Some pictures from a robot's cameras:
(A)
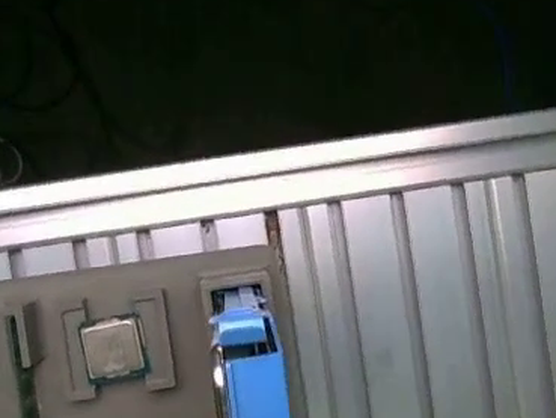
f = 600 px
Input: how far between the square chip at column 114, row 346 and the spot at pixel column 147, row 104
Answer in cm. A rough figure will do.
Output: 92 cm
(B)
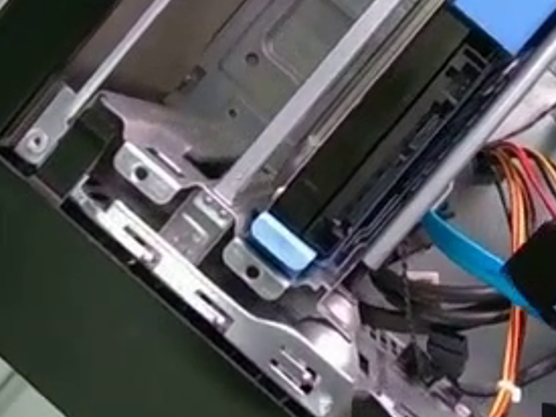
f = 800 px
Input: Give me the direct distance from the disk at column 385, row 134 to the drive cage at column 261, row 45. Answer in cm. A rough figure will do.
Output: 16 cm
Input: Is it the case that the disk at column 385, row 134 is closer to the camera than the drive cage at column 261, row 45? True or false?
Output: true
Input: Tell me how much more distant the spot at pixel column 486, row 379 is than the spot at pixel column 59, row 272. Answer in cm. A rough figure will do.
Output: 15 cm
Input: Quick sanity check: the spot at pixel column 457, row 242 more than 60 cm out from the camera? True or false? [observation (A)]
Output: false
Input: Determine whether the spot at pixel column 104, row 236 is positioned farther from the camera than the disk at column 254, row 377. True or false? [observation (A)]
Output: true
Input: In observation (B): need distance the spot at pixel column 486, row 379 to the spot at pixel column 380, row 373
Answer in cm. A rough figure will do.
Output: 8 cm
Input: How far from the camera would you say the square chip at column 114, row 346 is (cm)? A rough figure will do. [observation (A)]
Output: 34 cm
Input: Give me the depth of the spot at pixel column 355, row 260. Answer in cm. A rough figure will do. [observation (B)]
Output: 20 cm
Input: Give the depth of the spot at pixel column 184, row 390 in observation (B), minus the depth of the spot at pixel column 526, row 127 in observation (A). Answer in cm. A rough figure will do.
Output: -20 cm
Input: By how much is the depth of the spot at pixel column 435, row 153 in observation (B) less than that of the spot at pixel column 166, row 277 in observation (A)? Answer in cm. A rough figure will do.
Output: 16 cm
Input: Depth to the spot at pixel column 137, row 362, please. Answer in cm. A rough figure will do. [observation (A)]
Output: 34 cm
